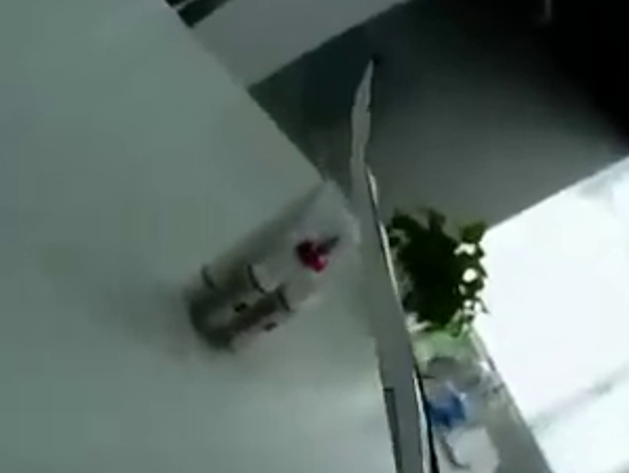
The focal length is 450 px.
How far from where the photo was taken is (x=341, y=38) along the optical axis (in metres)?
3.756

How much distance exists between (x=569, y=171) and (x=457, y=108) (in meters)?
0.930

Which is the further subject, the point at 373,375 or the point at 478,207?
the point at 478,207

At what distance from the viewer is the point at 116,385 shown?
29.1 cm

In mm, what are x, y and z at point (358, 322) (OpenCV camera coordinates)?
(97, 192, 982)

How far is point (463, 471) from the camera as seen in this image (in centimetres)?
101.2

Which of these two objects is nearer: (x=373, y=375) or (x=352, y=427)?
(x=352, y=427)

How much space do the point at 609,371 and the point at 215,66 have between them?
242.5cm

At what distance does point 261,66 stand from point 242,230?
252.4 centimetres

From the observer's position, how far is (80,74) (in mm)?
453

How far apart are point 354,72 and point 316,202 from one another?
3419 millimetres

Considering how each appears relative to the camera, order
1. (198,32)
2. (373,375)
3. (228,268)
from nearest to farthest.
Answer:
(228,268) → (373,375) → (198,32)

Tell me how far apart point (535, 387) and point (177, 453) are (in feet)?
7.904

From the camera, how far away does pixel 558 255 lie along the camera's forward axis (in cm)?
239.6

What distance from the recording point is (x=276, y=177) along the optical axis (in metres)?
1.032

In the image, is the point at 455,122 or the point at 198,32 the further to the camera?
the point at 455,122

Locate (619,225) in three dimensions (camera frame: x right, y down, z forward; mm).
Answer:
(1844, -128, 2285)

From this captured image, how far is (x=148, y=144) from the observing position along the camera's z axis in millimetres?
537

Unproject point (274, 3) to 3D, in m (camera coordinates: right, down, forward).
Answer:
(-0.333, -1.468, 2.551)

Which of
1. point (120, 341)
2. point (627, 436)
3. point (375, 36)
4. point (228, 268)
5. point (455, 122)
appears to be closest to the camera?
point (120, 341)

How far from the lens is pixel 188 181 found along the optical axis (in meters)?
0.592

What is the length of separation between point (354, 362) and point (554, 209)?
2257 millimetres

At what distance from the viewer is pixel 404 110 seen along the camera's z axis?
3.197m
